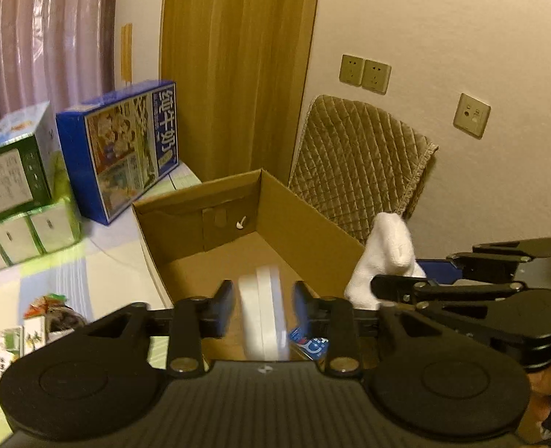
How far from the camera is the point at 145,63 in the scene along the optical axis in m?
0.612

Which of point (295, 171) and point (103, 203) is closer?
point (103, 203)

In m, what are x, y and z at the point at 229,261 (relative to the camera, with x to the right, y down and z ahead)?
(-0.076, 0.062, 0.444)

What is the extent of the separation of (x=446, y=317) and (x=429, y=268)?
8.5 centimetres

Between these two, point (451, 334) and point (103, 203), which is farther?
point (103, 203)

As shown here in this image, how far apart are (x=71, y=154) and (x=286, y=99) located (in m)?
0.694

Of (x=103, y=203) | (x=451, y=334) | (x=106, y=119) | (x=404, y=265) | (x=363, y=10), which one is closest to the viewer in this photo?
(x=451, y=334)

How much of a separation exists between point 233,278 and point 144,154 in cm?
33.1

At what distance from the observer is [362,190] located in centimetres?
75.3

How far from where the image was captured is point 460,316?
0.329 feet

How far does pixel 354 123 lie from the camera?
2.372 ft

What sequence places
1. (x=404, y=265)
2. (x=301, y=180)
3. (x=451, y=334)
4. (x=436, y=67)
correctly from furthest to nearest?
(x=301, y=180) > (x=436, y=67) > (x=404, y=265) > (x=451, y=334)

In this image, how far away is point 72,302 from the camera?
32.2 centimetres

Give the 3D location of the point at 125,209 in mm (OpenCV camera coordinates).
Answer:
(-311, -30, 509)

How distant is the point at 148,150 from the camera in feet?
1.751

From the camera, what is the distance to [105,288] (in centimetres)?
36.0

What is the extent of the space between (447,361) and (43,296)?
1.588ft

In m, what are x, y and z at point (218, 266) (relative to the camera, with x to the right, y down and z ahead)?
(-0.092, 0.069, 0.432)

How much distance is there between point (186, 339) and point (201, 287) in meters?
0.339

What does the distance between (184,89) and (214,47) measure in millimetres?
138

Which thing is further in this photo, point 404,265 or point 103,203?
point 103,203

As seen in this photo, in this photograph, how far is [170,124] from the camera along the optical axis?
1.907 feet

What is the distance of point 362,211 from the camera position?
30.11 inches
